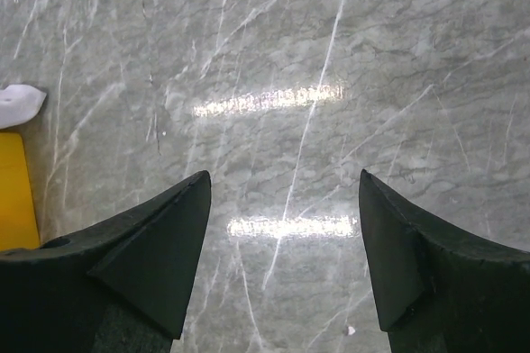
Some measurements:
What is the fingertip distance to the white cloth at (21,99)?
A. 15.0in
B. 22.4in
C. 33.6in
A
